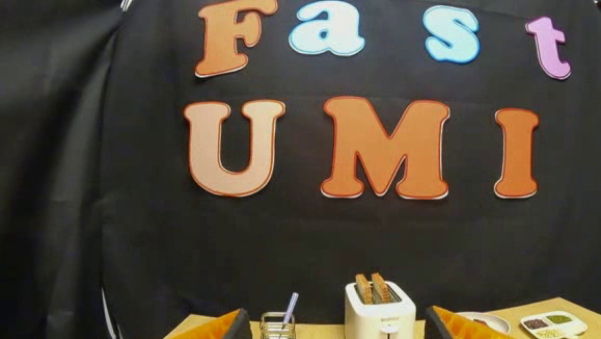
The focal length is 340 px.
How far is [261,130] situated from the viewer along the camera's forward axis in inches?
35.58

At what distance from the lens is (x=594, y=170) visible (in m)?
0.861

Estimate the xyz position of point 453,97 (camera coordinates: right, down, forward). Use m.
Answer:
(0.439, -0.244, 0.898)

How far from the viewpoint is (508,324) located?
0.615 m

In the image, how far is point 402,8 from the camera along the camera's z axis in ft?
3.089

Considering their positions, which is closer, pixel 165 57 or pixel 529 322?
pixel 529 322

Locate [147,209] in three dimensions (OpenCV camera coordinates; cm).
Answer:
(-44.3, 12.9, 90.8)

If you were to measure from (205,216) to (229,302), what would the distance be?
0.921 ft

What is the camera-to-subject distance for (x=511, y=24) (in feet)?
3.054

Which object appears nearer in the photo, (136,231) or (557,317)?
(557,317)

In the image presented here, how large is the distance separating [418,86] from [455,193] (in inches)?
14.34

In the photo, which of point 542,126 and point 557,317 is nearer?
point 557,317

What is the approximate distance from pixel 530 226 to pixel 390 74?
0.679 meters

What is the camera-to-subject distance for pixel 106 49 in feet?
3.101

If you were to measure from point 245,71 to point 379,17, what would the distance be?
0.454 m

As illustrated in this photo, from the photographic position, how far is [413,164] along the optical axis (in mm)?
872

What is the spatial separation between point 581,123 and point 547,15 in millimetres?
525

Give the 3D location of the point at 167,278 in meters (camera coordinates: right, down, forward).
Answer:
(-0.395, 0.357, 0.895)

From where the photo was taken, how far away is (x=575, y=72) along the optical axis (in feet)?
2.994

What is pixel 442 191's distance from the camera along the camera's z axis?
0.861 m

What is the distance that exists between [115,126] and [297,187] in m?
0.596
